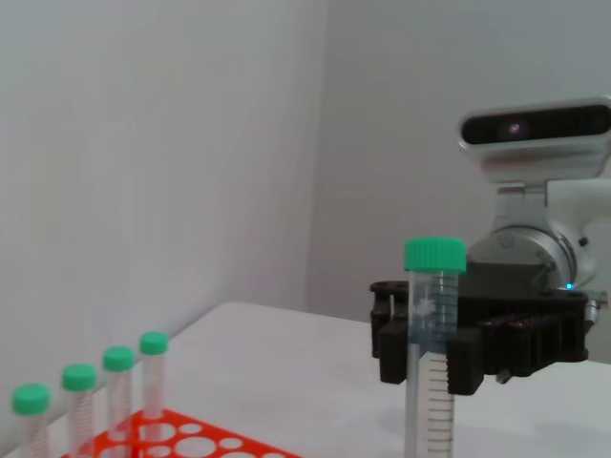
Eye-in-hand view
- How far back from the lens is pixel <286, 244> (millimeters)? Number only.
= 1177
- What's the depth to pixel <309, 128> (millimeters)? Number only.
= 1221
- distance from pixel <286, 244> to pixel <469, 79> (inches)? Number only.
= 19.3
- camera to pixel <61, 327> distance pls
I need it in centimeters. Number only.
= 57.9
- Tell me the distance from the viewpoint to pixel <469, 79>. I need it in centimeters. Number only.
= 116.5
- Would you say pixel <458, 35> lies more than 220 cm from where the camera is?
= no
